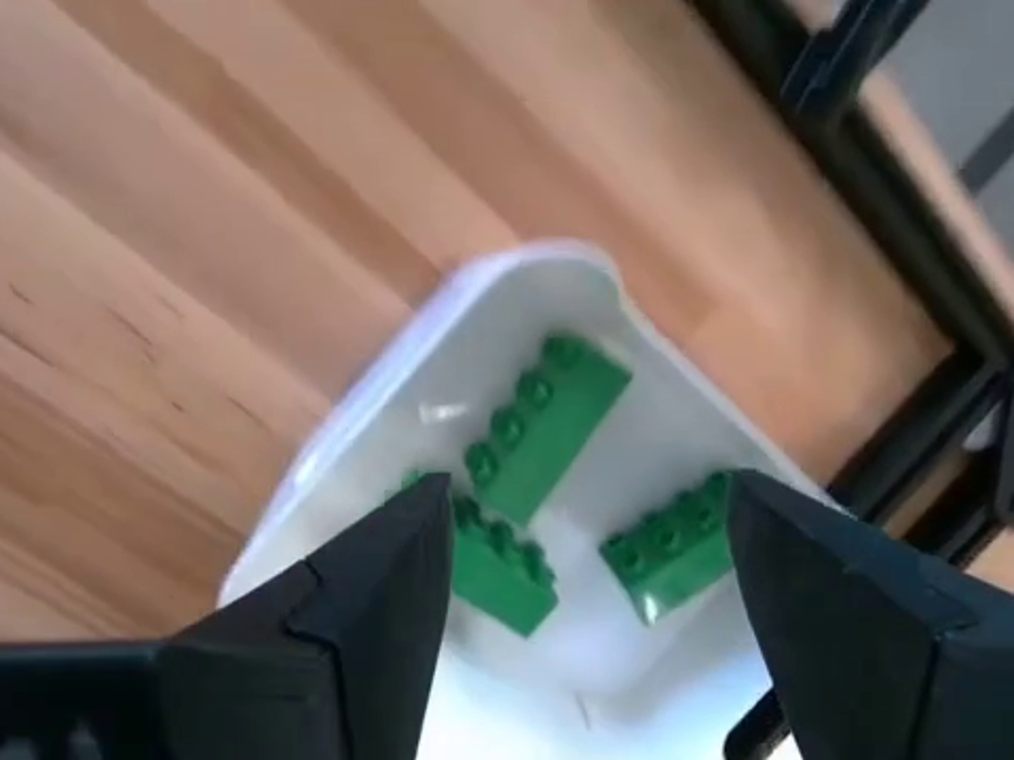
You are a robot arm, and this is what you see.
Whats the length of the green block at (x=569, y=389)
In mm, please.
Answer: 64
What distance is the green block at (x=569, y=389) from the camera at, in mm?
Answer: 226
